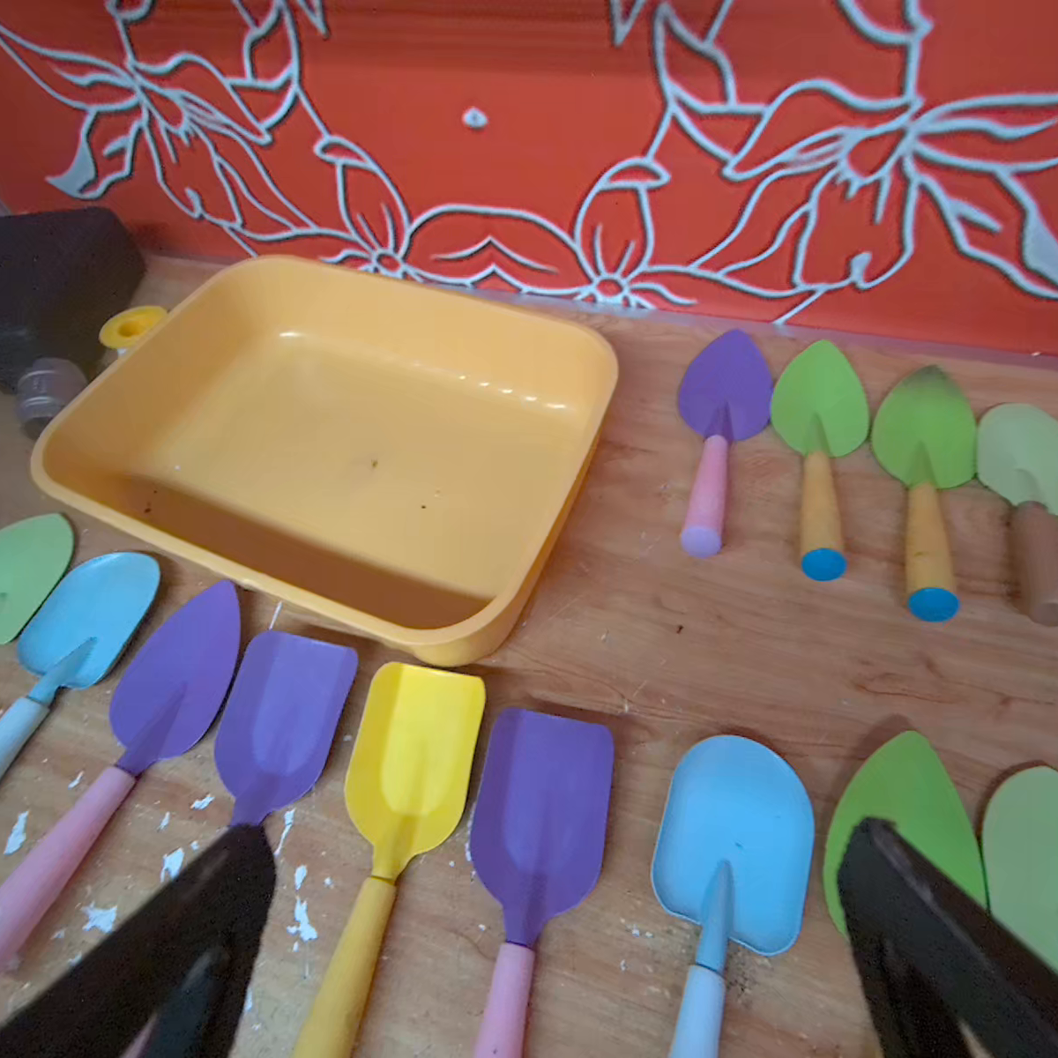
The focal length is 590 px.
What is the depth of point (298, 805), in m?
0.330
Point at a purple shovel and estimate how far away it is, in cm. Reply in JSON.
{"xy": [543, 802], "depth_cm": 31.4}
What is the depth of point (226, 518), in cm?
44.0
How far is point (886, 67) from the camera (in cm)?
40.3
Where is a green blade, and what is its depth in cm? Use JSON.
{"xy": [819, 406], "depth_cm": 46.3}
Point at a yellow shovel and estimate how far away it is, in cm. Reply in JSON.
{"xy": [408, 773], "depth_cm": 33.0}
